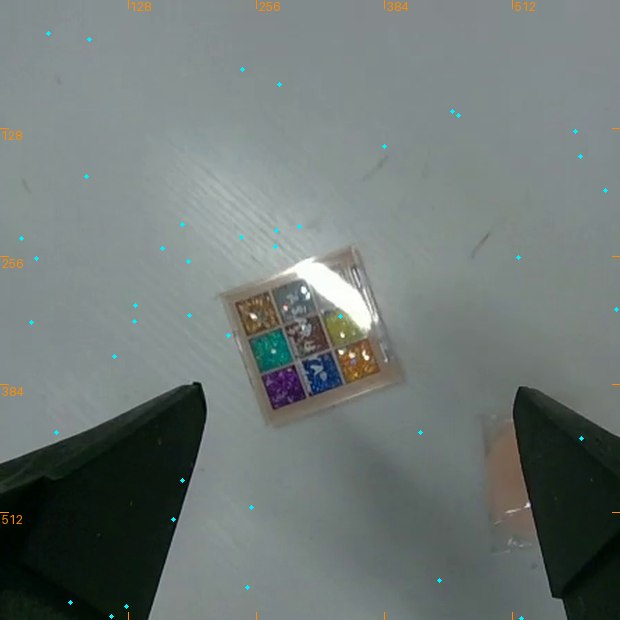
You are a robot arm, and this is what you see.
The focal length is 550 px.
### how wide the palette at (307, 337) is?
71 mm.

